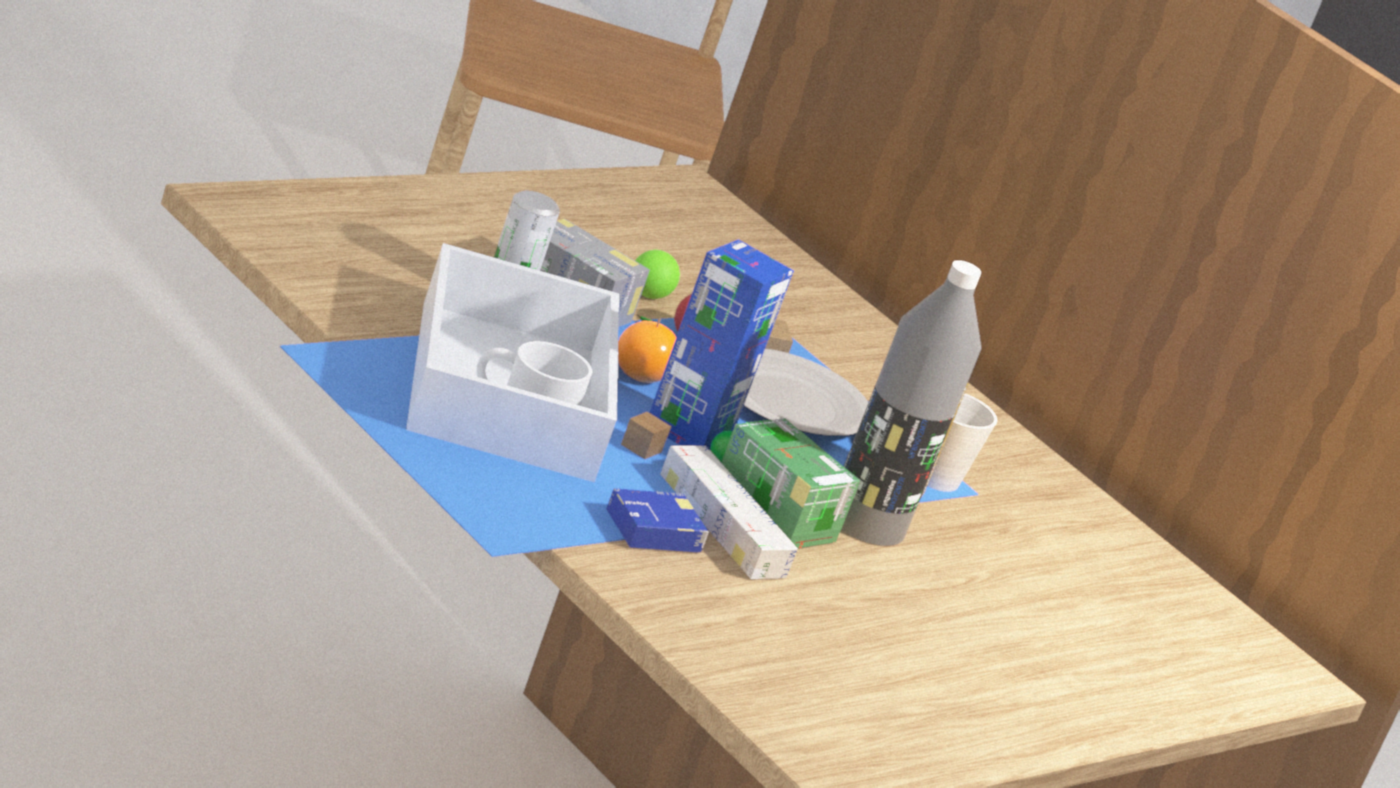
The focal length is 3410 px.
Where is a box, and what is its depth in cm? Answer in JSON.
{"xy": [791, 480], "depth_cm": 348.1}
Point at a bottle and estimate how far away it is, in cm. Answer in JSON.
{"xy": [912, 409], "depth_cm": 349.7}
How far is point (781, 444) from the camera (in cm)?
352.5
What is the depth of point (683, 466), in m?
3.52
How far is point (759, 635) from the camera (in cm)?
332.7
